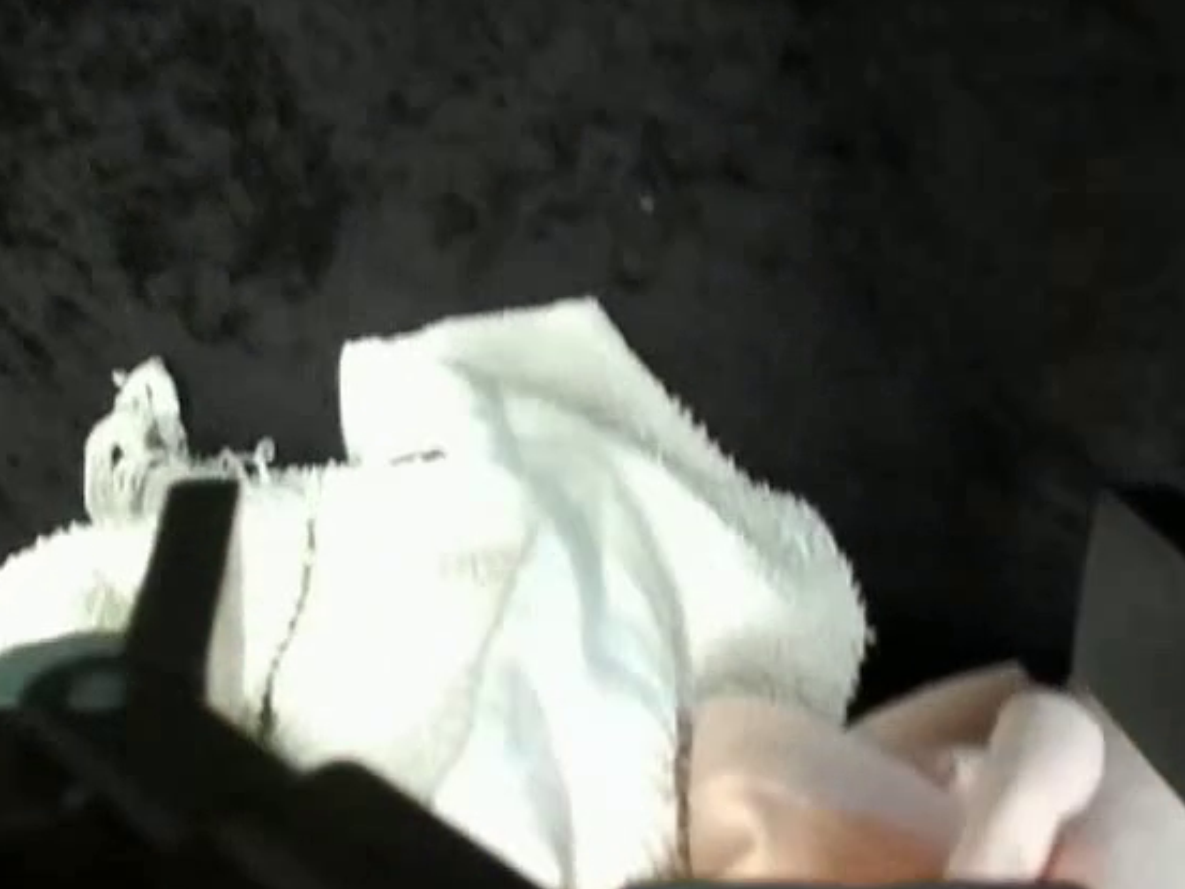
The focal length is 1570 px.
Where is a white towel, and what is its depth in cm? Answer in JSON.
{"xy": [532, 577], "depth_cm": 27.8}
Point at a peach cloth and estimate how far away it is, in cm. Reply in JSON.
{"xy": [838, 802], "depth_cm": 27.1}
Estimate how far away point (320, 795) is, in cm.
9.5
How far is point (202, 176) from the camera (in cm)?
37.5
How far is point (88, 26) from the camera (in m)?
0.37
